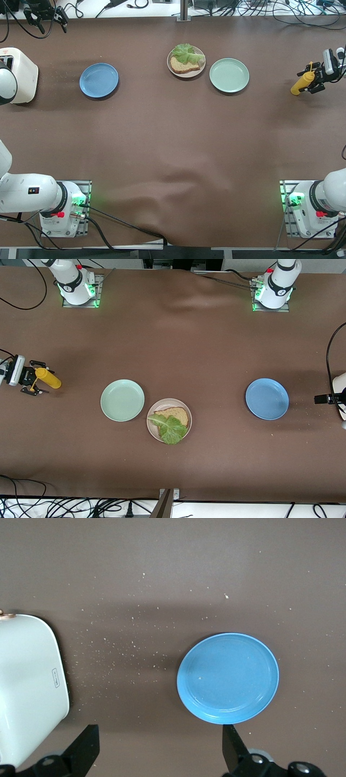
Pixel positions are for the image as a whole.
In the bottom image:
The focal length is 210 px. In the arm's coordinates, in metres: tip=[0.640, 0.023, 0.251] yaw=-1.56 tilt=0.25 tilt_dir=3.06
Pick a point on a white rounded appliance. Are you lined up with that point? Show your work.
White rounded appliance: at (27, 680)
Where the gripper would land: (172, 638)
Offset right in the image ~ -0.218 m
Offset up in the image ~ -0.032 m
Image right, in the arm's axes = (cos(yaw), sin(yaw)) = (cos(-1.56), sin(-1.56)) = (0.011, -1.000)
Image up, in the arm's axes = (-sin(yaw), cos(yaw)) = (1.000, 0.011)
Move = offset right * image right + offset up * image up = -0.218 * (0.011, -1.000) + (-0.032) * (1.000, 0.011) = (-0.034, 0.218) m
Target = tip + move = (0.640, 0.023) + (-0.034, 0.218) = (0.606, 0.241) m
Distance to move = sqrt((-0.034)**2 + 0.218**2) = 0.221 m
Lined up (within 0.02 m)? 0.221 >= 0.02, so no
